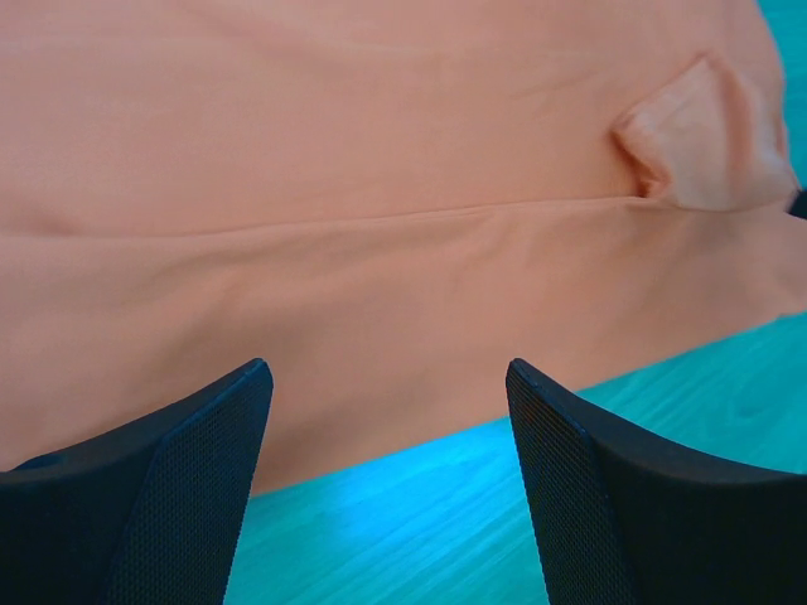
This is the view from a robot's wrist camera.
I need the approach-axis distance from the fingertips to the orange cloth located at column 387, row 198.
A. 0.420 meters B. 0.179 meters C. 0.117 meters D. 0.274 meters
C. 0.117 meters
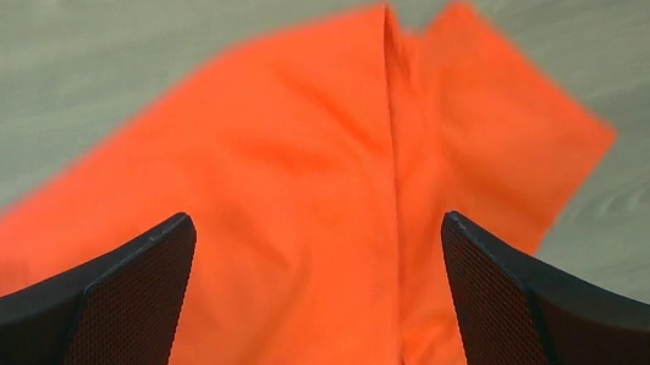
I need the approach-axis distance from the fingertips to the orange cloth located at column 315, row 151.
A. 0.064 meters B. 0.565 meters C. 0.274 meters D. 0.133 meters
D. 0.133 meters
